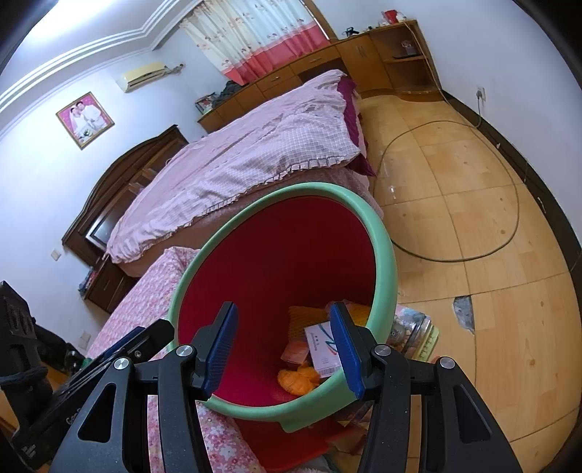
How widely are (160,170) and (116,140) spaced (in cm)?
72.3

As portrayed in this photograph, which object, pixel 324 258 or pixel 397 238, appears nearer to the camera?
pixel 324 258

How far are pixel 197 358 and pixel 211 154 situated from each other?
1.556 m

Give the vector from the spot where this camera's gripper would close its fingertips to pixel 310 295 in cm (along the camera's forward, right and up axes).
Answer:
(25.7, 4.2, -4.5)

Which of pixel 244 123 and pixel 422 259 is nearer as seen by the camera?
pixel 422 259

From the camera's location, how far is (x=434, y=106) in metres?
1.320

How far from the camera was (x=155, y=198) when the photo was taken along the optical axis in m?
1.571

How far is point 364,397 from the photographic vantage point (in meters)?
0.063

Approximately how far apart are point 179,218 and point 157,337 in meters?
0.877

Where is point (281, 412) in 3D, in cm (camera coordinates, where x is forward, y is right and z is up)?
(12.4, -0.3, -11.1)

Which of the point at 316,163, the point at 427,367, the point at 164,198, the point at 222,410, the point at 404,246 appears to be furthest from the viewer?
the point at 164,198

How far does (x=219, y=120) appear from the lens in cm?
285.1

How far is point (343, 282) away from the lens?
1.097ft

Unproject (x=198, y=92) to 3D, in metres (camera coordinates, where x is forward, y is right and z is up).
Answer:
(2.818, -1.438, 2.555)

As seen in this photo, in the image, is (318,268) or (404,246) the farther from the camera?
(404,246)

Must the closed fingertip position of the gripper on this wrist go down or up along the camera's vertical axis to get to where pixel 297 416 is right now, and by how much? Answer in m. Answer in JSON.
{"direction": "down", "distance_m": 0.079}

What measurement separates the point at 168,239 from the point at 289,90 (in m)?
2.449

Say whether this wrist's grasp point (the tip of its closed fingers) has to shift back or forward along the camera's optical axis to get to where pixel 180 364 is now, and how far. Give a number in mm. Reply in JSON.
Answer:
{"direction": "back", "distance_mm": 62}

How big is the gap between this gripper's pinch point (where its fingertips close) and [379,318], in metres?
0.059

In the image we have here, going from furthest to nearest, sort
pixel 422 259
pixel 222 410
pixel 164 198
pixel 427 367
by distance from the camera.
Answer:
pixel 164 198
pixel 422 259
pixel 222 410
pixel 427 367

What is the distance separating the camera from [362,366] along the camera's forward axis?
70 millimetres

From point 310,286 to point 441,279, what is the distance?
553 millimetres

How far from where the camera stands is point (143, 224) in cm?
119.8

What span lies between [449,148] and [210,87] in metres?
3.408

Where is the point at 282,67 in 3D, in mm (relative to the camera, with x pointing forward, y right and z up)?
(2107, -49, 2227)

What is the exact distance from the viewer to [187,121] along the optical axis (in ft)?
9.033

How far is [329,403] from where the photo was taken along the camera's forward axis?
122mm
